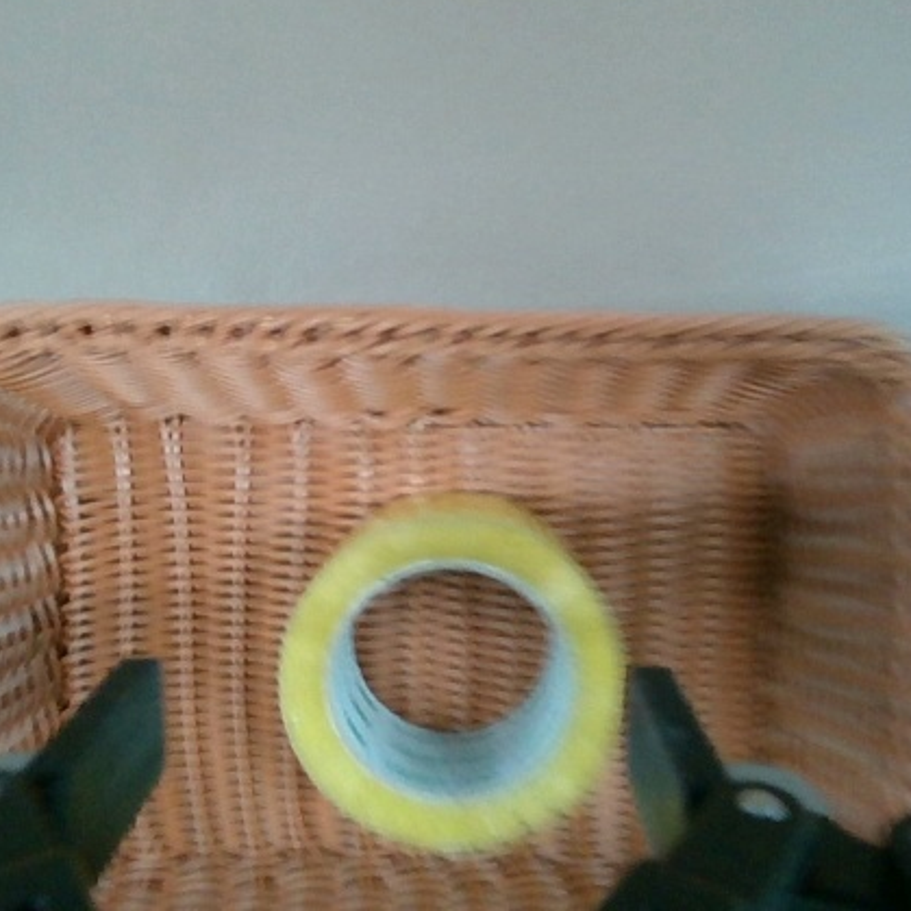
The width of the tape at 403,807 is 0.11 m.
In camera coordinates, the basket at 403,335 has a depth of 0.27 m.
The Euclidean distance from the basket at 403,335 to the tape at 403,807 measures 0.16 m.
